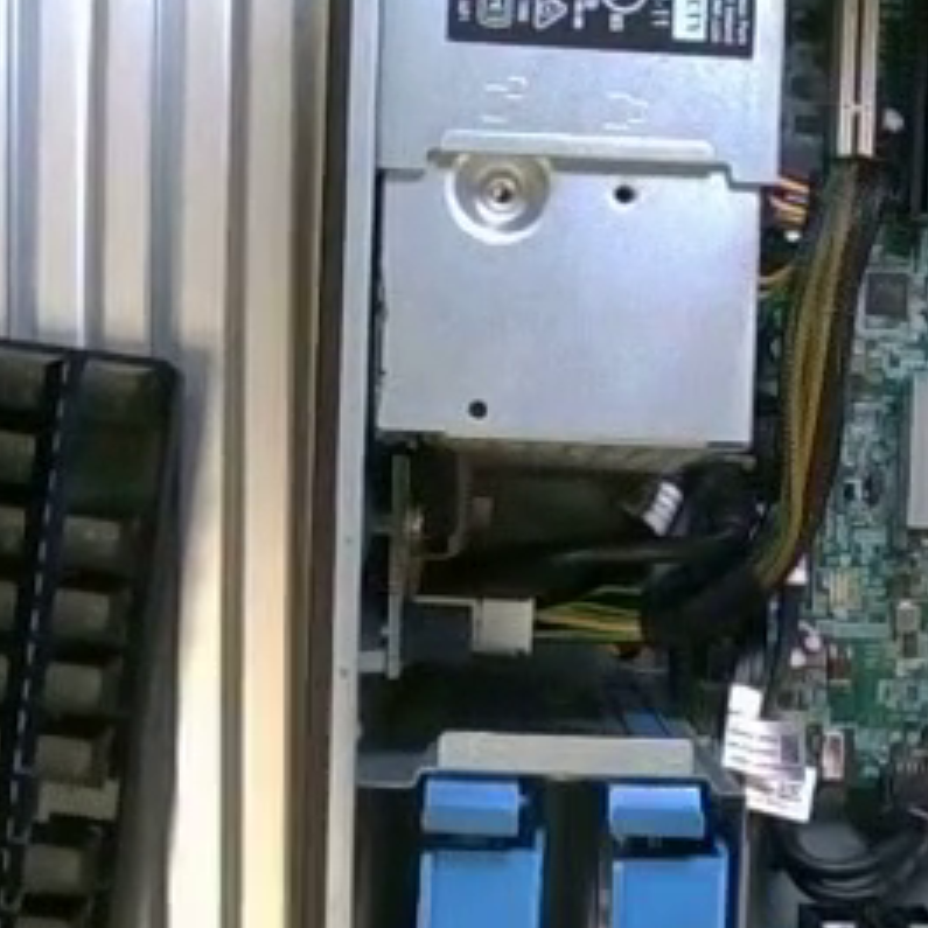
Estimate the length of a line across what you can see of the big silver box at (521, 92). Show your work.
Real size ≈ 6.6 cm
Edge pixels: (379, 92), (779, 92)
Size in pixels = 779 - 379 = 400 px
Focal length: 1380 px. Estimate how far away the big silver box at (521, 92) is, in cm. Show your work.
Distance = focal length × real size / size in pixels = 1380 × 6.6 / 400 = 22.8 cm
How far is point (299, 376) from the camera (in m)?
0.392
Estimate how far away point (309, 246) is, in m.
0.391
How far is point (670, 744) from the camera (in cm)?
24.4
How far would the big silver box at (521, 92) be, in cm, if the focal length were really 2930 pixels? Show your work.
Distance = focal length × real size / size in pixels = 2930 × 6.6 / 400 = 48.3 cm
